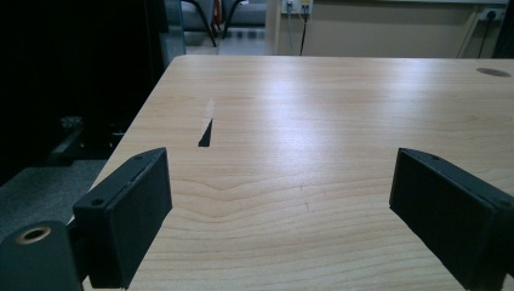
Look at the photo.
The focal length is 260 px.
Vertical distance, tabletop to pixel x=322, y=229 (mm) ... 0
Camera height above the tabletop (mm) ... 130
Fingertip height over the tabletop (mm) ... 62
